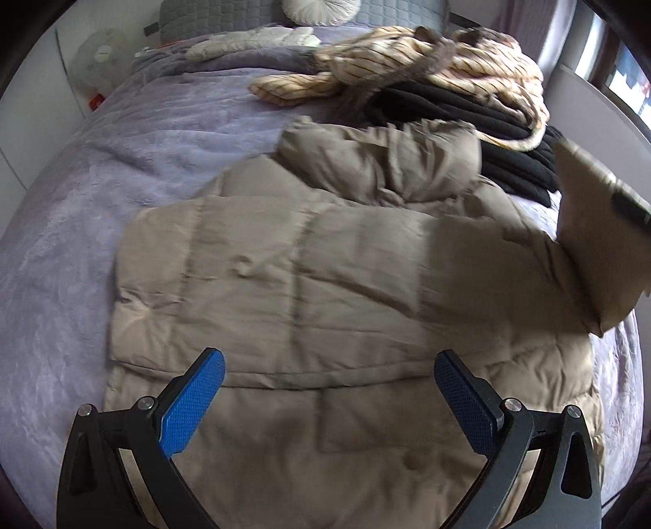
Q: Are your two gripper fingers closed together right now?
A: No, the two fingers are spread wide apart.
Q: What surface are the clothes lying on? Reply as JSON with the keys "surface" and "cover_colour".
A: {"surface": "bed", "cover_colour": "light purple-grey"}
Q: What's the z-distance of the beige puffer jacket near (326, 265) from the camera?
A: about 185 millimeters
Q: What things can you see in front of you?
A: I can see a beige puffer jacket, a pile of black and striped fabric items, a round pleated cushion, a pale folded cloth, a white fan and a bed with a quilted headboard.
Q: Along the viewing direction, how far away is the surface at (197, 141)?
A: about 354 millimeters
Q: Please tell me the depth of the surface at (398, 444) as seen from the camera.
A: about 147 millimeters
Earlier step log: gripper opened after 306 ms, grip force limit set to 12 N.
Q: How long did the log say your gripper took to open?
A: 306 ms
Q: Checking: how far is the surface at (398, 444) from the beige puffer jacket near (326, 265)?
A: about 145 millimeters
